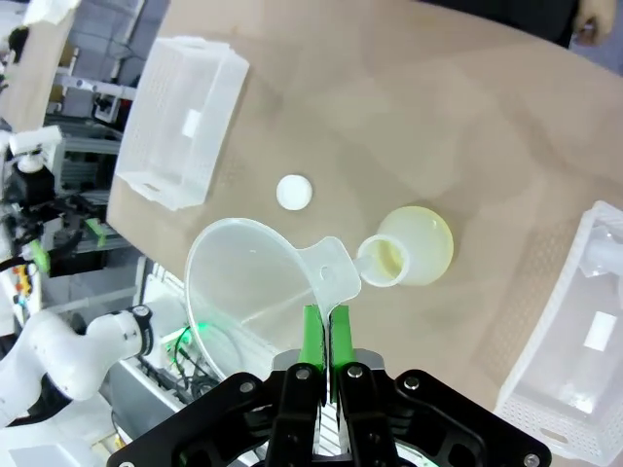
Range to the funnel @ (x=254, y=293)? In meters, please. Estimated at 0.193 meters.
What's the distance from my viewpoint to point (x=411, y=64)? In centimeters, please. It's 43.9 centimeters away.
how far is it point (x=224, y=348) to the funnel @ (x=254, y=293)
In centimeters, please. Around 3.6 centimeters.
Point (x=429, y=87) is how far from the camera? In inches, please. Estimated at 17.0 inches.
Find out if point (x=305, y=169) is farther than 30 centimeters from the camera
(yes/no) yes
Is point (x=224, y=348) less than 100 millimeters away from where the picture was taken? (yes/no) no
